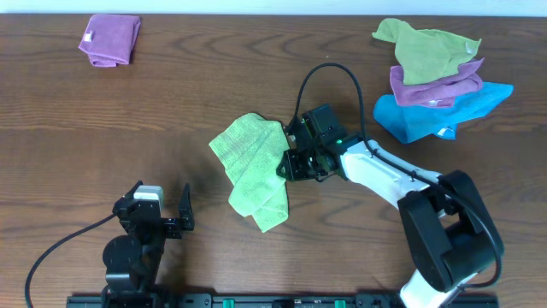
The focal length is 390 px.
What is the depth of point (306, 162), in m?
0.790
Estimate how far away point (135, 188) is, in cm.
73.9
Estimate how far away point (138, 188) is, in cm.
76.2
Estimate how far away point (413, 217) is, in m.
0.459
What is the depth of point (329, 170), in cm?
68.4
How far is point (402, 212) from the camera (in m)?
0.477
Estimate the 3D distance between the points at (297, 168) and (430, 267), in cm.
37.4
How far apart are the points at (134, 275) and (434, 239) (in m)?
0.425
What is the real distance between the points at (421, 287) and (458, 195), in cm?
19.3
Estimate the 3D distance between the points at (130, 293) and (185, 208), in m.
0.165
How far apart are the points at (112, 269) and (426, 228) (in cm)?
43.6
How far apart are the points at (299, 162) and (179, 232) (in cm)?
27.4
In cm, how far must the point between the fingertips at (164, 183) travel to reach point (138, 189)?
5.0
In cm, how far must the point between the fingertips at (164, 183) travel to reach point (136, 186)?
5.3
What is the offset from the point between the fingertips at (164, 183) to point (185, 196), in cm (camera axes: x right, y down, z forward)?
4.9, 2.1, -3.9
